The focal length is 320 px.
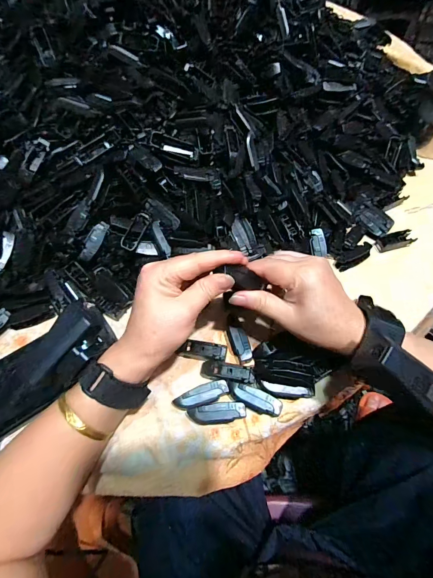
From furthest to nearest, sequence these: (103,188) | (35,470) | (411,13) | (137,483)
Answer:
(411,13) → (103,188) → (137,483) → (35,470)

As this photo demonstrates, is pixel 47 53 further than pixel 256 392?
Yes

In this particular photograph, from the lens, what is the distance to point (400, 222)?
0.425 meters

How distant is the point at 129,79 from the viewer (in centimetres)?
38.9

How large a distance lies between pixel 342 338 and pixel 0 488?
301mm

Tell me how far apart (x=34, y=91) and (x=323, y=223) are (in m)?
0.382

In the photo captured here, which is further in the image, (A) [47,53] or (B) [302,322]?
(A) [47,53]

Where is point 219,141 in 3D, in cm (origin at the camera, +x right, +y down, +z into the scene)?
(0.4, -18.9, 40.3)

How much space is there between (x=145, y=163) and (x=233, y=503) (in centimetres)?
39.6

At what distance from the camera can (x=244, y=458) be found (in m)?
0.337

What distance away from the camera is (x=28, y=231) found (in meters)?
0.362

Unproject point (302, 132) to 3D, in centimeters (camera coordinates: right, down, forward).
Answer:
(11.8, -21.3, 43.2)

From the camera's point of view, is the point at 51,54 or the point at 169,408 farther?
the point at 51,54

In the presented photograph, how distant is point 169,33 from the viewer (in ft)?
1.332

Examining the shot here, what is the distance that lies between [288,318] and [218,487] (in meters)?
0.190

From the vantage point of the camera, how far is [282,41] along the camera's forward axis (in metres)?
0.431

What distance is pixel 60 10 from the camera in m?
0.389

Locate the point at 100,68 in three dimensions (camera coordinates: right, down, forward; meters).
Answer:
(-0.142, -0.271, 0.389)

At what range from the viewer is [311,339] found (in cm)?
27.0

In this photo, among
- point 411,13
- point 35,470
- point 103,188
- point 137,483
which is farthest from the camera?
point 411,13

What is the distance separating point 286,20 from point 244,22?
0.058 meters

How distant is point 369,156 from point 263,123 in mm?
155

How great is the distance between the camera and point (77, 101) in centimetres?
37.1
